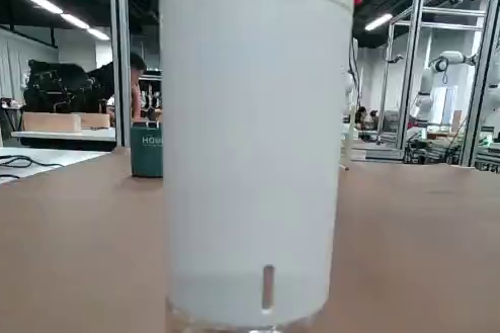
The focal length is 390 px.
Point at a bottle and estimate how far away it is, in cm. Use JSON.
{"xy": [254, 47], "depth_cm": 10.8}
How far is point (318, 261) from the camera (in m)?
0.14
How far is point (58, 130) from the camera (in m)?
2.08
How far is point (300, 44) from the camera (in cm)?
11.0
